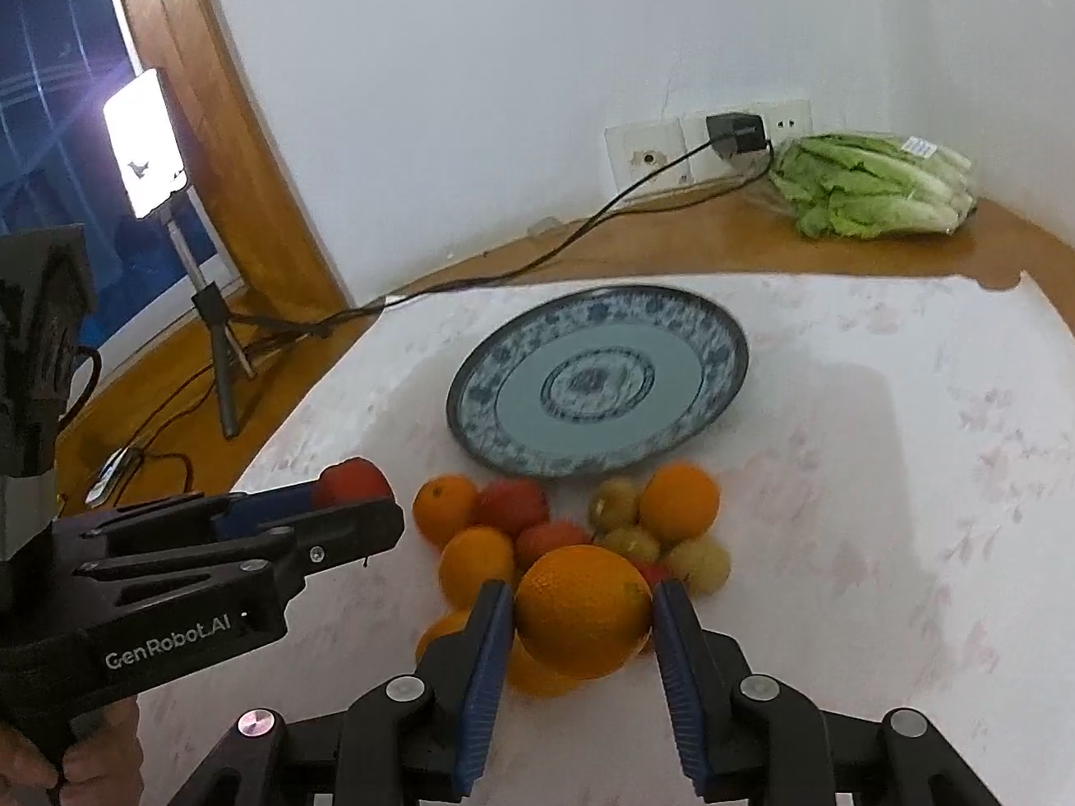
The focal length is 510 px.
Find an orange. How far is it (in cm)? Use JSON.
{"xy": [583, 602], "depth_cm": 11.0}
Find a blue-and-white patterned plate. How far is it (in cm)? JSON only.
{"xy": [601, 380], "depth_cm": 29.5}
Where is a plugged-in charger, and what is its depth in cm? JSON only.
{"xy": [733, 131], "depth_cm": 41.7}
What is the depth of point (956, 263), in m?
0.317
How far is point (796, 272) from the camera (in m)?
0.350
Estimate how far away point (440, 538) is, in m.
0.228
